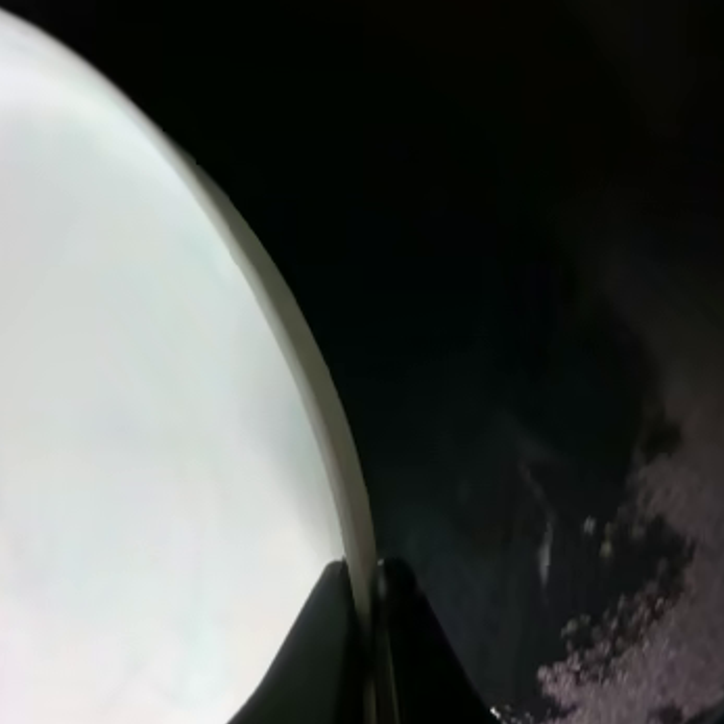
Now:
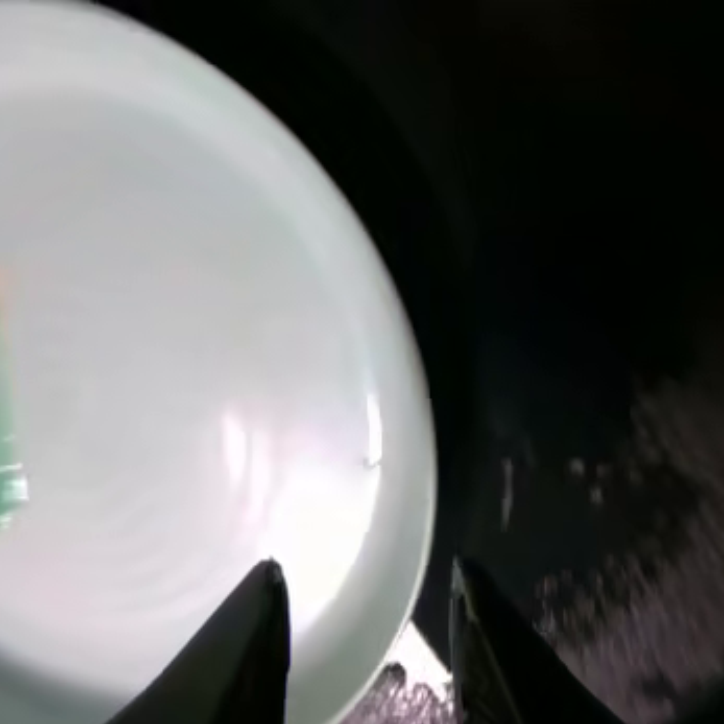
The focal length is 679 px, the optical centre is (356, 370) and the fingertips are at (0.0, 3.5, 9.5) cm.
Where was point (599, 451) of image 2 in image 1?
[607, 513]
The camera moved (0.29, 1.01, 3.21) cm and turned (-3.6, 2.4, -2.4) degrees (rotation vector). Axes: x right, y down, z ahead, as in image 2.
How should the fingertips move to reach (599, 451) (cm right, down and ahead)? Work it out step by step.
Same point in image 1: (607, 513)
Lens distortion: small
Without the rotation = (607, 513) rotated by (3.6, -2.4, 2.4) degrees = (567, 477)
Shift in x = 567 - 599 = -32 px
Pixels from centre = 567 - 356 = 211 px
Depth = (focal length · move right - pixels from centre · move ahead) / shift = (679 · 0.29 - 211 · 3.21) / (-32) = (196.91 - 677.31) / (-32) = -480.4 / (-32) = 15.0 cm
Right of the camera = (x - centre x) · depth / focal length = (599 - 356) · 15.0 / 679 = 5.4 cm
Down from the camera = (y - centre y) · depth / focal length = (451 - 370) · 15.0 / 679 = 1.8 cm
Offset = (right, down, depth) - fingertips = (5.4, 1.8, 15.0) - (0.0, 3.5, 9.5) = (5.4, -1.7, 5.5) cm
Between the fingers? no
